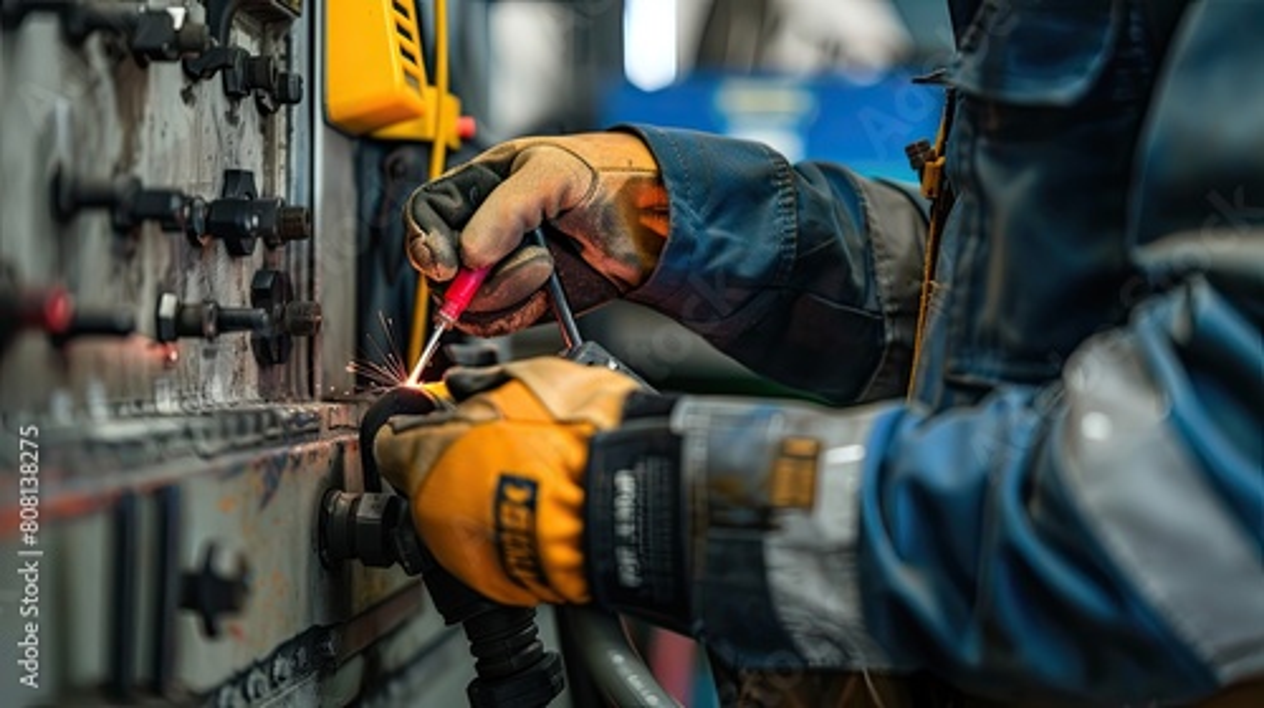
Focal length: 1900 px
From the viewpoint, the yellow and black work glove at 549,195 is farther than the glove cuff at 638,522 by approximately 285 mm.
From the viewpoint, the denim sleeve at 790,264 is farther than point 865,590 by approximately 442 mm.
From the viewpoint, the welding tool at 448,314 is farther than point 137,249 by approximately 251 mm.
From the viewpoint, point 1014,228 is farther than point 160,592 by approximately 162 mm.
